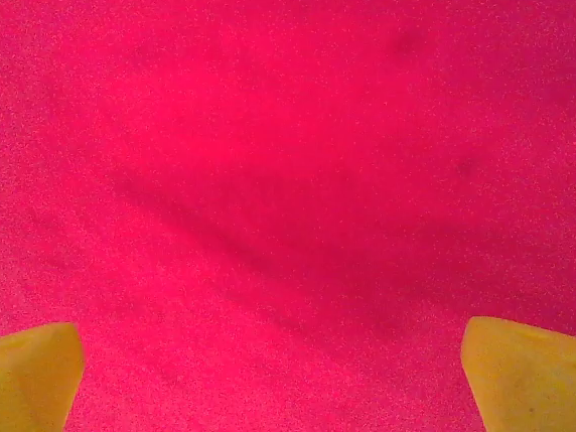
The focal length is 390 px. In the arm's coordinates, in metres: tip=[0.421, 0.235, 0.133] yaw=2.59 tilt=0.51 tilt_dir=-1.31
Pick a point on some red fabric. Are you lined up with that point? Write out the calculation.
Red fabric: pixel (268, 167)
Spot straight below the gripper: (352, 242)
Gap right in the image ~ -0.041 m
Gap up in the image ~ 0.037 m
Image right, in the arm's axes = (cos(yaw), sin(yaw)) = (cos(2.59), sin(2.59)) = (-0.852, 0.524)
Image up, in the arm's axes = (-sin(yaw), cos(yaw)) = (-0.524, -0.852)
Move = gap right * image right + gap up * image up = -0.041 * (-0.852, 0.524) + 0.037 * (-0.524, -0.852) = (0.016, -0.053) m
New position = tip + move = (0.421, 0.235) + (0.016, -0.053) = (0.437, 0.182) m
Distance to move = sqrt(0.016**2 + (-0.053)**2) = 0.055 m
Lined up (within 0.02 m)? 0.055 >= 0.02, so no
